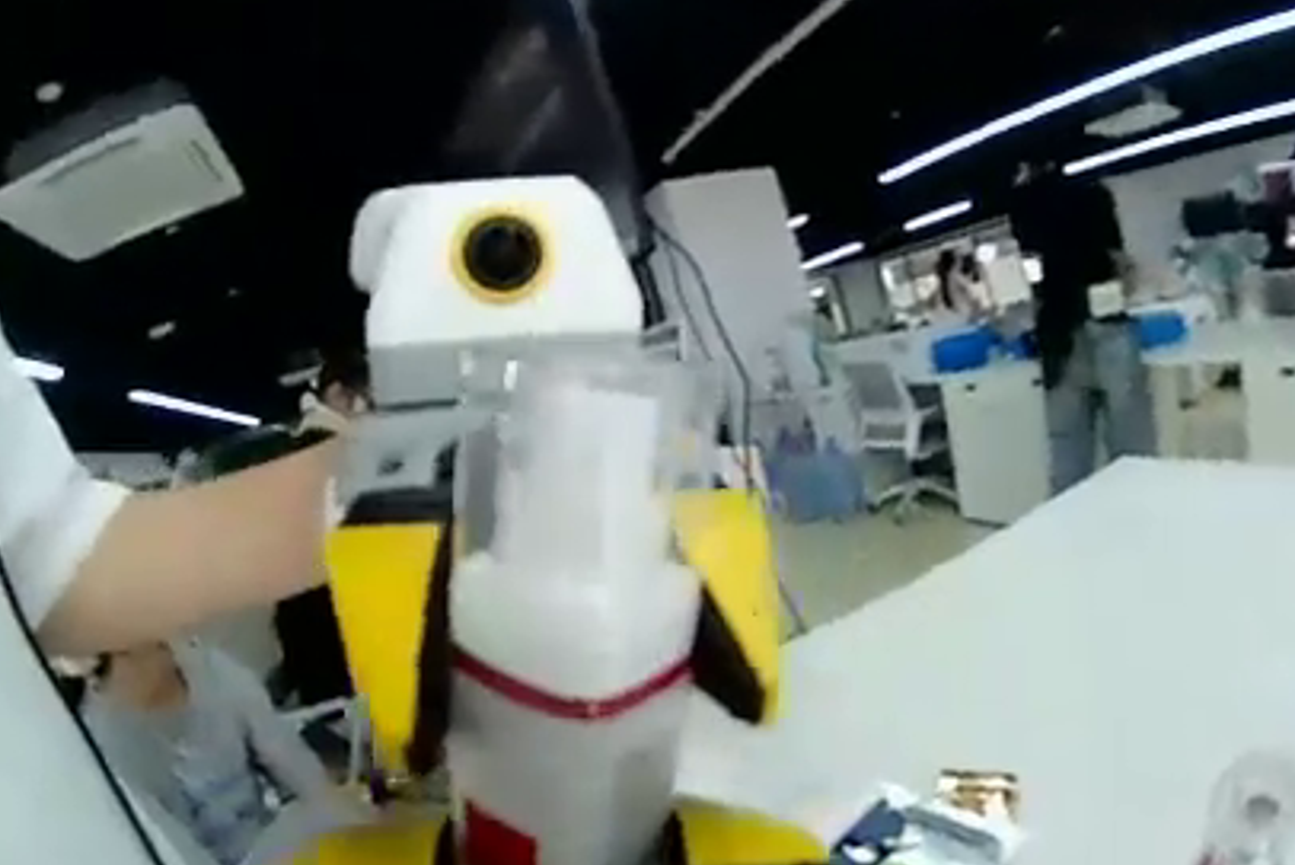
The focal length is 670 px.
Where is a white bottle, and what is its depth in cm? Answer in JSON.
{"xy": [578, 601], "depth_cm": 7.9}
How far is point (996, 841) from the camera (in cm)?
31.4
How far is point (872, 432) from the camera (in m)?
3.414
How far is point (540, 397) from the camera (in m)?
0.079
